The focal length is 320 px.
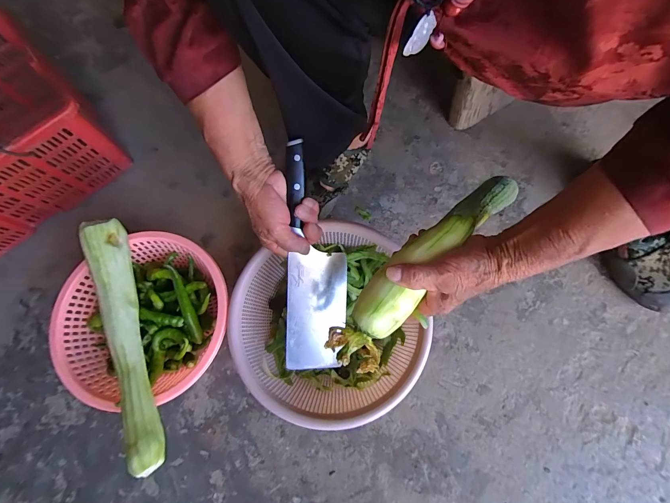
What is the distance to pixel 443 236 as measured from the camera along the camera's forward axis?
0.33 m

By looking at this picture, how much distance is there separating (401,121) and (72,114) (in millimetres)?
537

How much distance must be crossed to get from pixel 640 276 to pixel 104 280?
0.78m

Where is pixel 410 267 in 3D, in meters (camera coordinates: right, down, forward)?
(0.073, 0.015, 0.304)

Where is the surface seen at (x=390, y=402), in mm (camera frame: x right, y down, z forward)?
(71, 190, 405)

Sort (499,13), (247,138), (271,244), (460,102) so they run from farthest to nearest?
(460,102) → (271,244) → (247,138) → (499,13)

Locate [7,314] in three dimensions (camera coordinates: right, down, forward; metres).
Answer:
(-0.563, 0.107, 0.546)

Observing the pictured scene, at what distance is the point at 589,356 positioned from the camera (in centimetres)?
49.9

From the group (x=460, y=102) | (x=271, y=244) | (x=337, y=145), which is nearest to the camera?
(x=271, y=244)

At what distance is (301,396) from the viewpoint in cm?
47.7

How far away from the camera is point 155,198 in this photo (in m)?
0.59

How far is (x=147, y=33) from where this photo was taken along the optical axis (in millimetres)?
298

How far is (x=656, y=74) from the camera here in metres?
0.19

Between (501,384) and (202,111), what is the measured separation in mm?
551

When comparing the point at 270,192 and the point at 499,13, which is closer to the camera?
the point at 499,13

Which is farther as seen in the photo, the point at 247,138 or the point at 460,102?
the point at 460,102

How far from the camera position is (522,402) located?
485mm

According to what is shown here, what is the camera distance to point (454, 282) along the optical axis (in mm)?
300

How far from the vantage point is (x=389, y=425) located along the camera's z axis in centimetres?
48.5

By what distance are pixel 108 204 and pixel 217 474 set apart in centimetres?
50.1

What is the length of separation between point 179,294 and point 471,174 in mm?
533

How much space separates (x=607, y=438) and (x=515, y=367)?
0.15 m

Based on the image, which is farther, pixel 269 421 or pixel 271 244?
pixel 269 421
